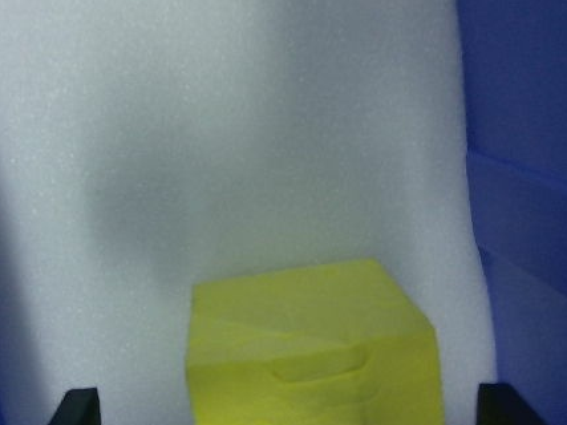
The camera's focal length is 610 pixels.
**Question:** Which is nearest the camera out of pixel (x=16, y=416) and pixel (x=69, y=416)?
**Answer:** pixel (x=69, y=416)

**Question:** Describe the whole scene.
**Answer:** A yellow-green, block-shaped object with a creased surface sits on a pale, foam-like surface. Blue material runs along the right side. Dark gripper tips show at the bottom left and bottom right corners.

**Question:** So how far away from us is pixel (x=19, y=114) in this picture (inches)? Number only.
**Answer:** 7.8

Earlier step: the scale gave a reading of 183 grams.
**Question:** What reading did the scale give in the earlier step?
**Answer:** The scale gave a reading of 183 grams.

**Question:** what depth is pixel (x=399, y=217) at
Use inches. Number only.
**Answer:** 8.7

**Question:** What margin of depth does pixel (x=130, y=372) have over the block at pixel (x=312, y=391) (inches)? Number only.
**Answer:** 2.6

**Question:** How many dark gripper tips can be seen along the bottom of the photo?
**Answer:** Two

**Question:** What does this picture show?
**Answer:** It shows a yellow-green block-like object resting on a pale foam-like surface beside blue material, with dark gripper tips at the lower edges.

